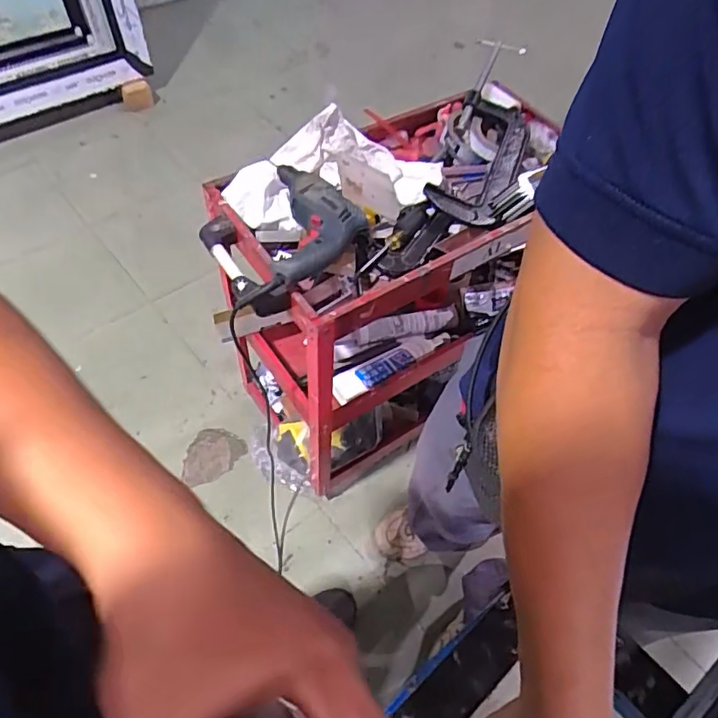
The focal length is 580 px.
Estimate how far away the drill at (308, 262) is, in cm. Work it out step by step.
Endpoints: (233, 302), (365, 215)
Real size ≈ 24.1 cm
Size in pixels = √((365 − 233)² + (302 − 215)²) = 158 px
Distance = focal length × real size / size in pixels = 580 × 24.1 / 158 = 88.5 cm
